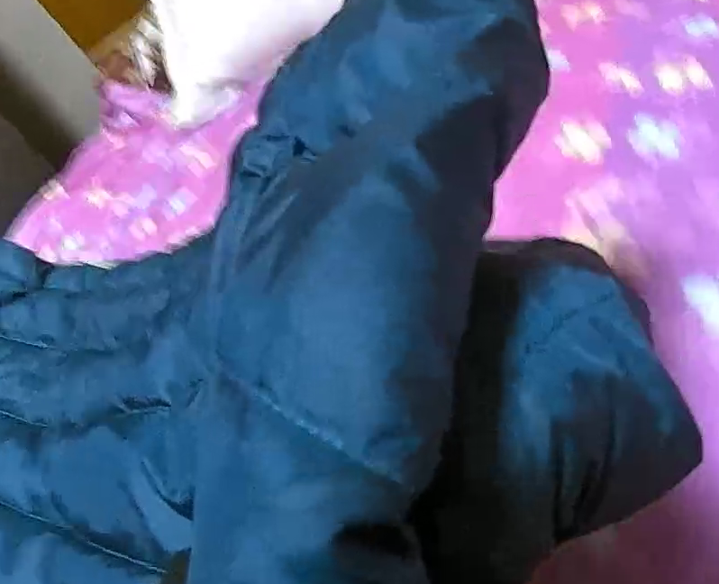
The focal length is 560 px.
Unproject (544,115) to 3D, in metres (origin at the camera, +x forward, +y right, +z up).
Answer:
(0.391, 0.141, 0.137)

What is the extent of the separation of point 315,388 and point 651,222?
27.8 cm

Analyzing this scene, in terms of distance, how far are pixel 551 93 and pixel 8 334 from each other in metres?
0.44

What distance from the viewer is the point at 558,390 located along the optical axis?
0.09 metres

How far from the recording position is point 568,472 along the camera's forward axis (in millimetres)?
88

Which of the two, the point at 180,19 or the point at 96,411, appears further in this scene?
the point at 180,19

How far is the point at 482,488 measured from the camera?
8.6cm

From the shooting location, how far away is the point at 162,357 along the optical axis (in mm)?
216

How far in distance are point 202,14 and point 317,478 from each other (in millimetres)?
861

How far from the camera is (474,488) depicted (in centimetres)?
8.6

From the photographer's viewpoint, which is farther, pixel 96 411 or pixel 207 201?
pixel 207 201

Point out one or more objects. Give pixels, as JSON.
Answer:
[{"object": "jacket", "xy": [359, 250]}]

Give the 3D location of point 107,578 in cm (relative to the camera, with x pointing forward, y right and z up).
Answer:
(16.8, -9.3, -10.3)

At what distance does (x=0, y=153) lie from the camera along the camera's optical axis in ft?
4.30

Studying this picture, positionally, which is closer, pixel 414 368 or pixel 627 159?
pixel 414 368

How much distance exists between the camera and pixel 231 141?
2.099 feet

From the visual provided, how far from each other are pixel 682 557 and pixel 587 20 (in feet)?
1.59

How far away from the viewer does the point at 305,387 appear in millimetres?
71
